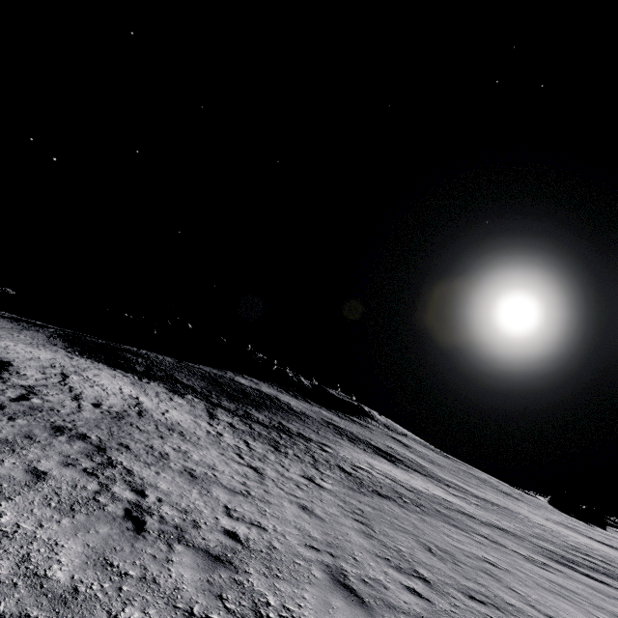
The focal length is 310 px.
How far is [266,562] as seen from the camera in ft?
19.0

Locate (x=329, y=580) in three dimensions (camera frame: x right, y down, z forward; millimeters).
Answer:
(396, 5189, 5898)

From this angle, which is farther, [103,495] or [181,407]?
[181,407]

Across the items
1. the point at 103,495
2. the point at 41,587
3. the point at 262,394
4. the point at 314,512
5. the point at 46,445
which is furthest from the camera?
the point at 262,394

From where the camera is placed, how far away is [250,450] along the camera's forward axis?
16.7 meters

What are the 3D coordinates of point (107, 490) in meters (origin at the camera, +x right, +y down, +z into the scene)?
(-4.28, 3.85, 6.56)

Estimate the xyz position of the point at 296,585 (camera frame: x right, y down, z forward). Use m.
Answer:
(-0.21, 4.79, 5.36)

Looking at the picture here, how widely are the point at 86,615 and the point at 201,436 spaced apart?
13.3 meters

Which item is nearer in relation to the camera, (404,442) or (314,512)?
(314,512)

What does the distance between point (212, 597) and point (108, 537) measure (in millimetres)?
1975

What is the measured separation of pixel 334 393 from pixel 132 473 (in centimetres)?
7202

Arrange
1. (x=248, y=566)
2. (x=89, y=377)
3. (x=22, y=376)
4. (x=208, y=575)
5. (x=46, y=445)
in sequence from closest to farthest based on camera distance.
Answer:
(x=208, y=575), (x=248, y=566), (x=46, y=445), (x=22, y=376), (x=89, y=377)

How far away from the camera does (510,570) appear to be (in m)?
10.9

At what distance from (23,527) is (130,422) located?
10.3 m

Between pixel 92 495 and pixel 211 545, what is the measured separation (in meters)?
2.59

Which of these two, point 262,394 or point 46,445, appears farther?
point 262,394

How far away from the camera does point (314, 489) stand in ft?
43.0

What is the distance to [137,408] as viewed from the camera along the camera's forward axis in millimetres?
17062

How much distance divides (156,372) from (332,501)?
28449mm

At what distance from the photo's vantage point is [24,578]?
3600mm

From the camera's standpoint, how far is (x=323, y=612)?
4.85 meters

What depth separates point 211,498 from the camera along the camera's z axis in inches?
318

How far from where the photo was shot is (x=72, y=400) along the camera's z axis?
1431 centimetres
